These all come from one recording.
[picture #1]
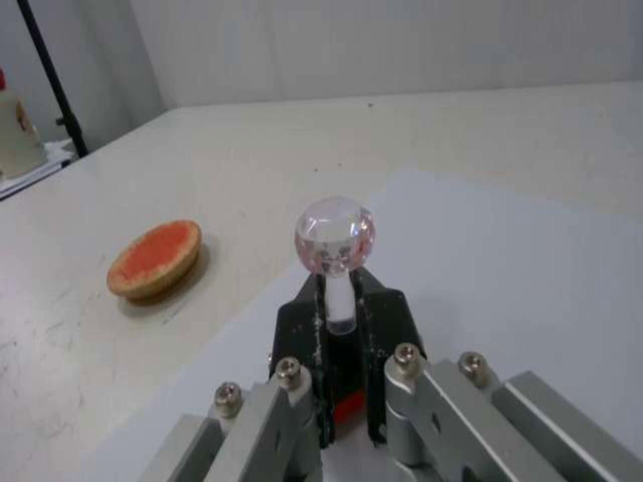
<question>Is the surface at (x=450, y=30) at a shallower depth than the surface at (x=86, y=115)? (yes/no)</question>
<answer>Yes</answer>
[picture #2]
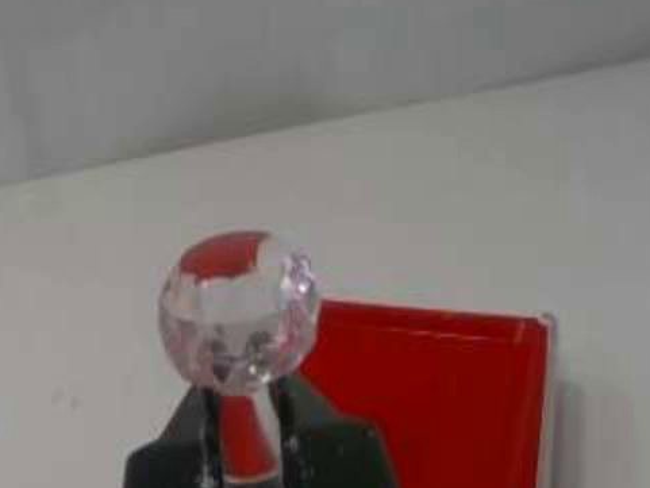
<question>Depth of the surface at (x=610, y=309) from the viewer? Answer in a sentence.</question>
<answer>The camera sees the surface at (x=610, y=309) at a depth of 24.6cm.</answer>
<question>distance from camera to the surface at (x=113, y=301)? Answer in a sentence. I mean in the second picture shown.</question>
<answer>Measured from the camera, the surface at (x=113, y=301) is 28.9cm away.</answer>
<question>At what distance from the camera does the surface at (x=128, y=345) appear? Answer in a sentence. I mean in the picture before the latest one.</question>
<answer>The surface at (x=128, y=345) has a depth from the camera of 20.9cm.</answer>
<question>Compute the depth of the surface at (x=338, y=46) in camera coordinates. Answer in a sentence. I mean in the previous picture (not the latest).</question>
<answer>The z-distance from the camera to the surface at (x=338, y=46) is 42.8cm.</answer>
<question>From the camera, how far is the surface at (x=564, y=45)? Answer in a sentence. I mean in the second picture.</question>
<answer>From the lens, the surface at (x=564, y=45) is about 39.3cm away.</answer>
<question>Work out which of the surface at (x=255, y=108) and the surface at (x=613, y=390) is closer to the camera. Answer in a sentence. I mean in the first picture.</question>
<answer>Looking at the surface at (x=255, y=108) and the surface at (x=613, y=390), what sits nearer the lens is the surface at (x=613, y=390).</answer>
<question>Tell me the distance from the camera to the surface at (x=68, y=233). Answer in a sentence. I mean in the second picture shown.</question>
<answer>The image puts the surface at (x=68, y=233) at a depth of 34.4cm.</answer>
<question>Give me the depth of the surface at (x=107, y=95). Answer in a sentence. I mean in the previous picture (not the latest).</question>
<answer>From where the picture was taken, the surface at (x=107, y=95) is about 93.1cm away.</answer>
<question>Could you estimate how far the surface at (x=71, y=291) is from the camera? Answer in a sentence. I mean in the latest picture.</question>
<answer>Looking through the camera, the surface at (x=71, y=291) is about 29.8cm away.</answer>
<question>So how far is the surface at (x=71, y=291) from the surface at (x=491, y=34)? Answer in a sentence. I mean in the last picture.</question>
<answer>Taking depth into account, the surface at (x=71, y=291) and the surface at (x=491, y=34) are 24.8cm apart.</answer>
